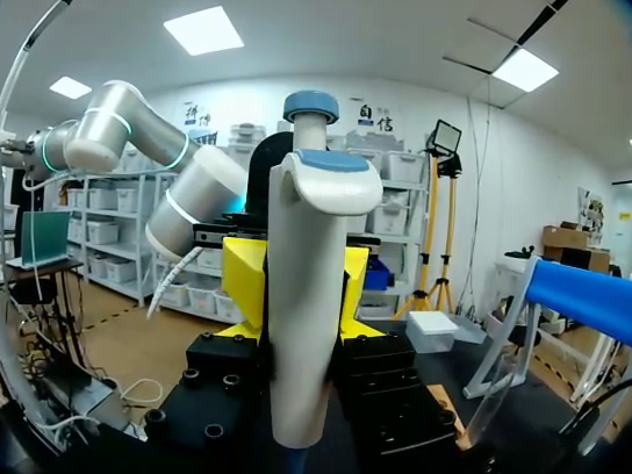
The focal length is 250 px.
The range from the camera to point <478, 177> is 222.8 centimeters.
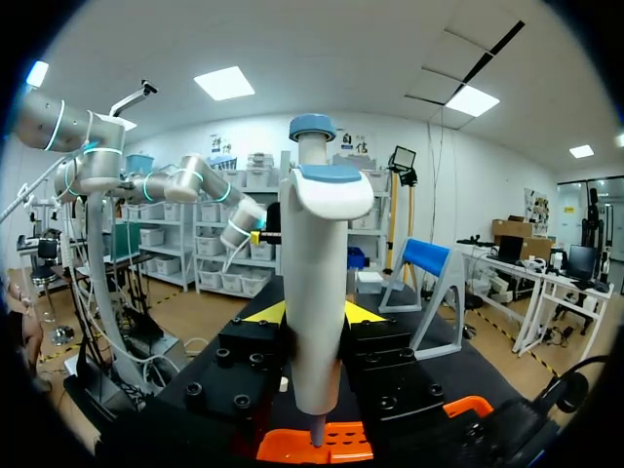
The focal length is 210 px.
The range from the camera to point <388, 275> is 203.0 centimeters.
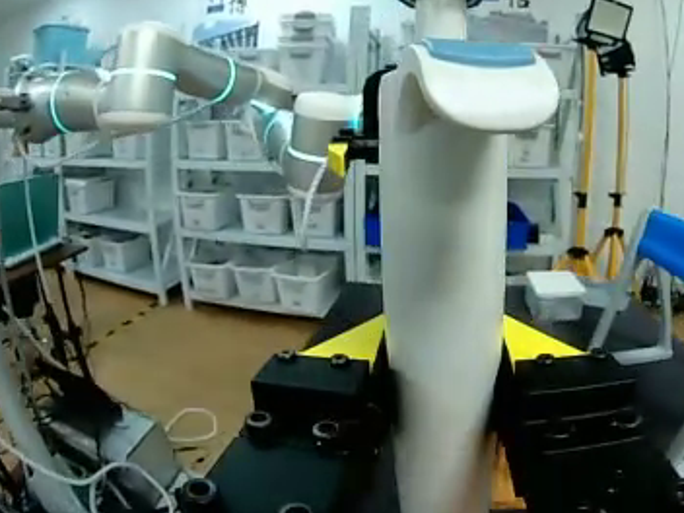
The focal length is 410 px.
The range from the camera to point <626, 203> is 222.4 centimeters.
